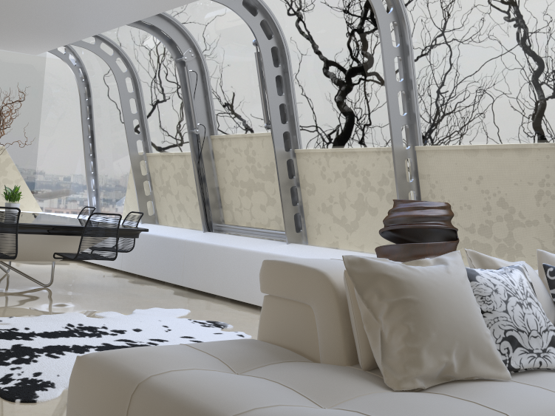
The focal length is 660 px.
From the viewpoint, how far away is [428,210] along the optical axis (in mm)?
4754

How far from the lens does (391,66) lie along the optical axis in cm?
562

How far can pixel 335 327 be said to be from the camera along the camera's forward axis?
2.74 metres

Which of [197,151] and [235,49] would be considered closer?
[235,49]

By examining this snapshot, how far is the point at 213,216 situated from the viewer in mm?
8148

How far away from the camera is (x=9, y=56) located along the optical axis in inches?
375

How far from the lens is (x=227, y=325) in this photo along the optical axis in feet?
19.3

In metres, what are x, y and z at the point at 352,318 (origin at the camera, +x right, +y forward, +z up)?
(0.30, 2.69, -0.45)

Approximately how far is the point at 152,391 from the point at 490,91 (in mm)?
4048

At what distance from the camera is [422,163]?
5811 mm

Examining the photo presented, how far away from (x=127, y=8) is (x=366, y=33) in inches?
90.3

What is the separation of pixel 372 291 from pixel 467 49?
338cm

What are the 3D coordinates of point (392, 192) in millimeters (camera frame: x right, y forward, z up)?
(1061, 6137, 145)

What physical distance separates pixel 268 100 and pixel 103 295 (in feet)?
9.03

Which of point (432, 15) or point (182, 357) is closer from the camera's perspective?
point (182, 357)

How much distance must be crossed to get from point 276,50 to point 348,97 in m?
1.05

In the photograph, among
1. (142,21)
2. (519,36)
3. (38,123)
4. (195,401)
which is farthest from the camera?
(38,123)

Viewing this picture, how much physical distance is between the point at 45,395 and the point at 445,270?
2.15 metres

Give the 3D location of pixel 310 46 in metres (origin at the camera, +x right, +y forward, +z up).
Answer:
(0.33, 6.54, 1.62)

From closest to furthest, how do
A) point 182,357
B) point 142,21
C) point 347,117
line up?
point 182,357
point 347,117
point 142,21

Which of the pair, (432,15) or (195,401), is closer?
(195,401)

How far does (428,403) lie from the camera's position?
218cm

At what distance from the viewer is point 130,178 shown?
32.1 ft
